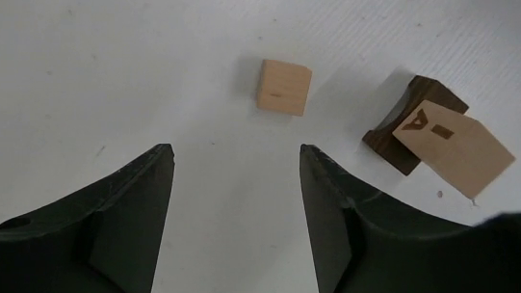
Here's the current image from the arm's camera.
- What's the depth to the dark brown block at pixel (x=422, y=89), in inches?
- 9.6 inches or so.
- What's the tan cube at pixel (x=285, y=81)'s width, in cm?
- Something like 3.0 centimeters.
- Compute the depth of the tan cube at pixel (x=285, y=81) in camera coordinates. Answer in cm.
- The camera is 23.4 centimeters from the tan cube at pixel (x=285, y=81).
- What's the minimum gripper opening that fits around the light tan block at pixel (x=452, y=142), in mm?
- Approximately 34 millimeters.
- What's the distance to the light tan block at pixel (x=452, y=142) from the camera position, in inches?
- Roughly 7.3 inches from the viewpoint.
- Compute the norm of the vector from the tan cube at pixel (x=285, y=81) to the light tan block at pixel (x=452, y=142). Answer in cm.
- roughly 9.8 centimeters
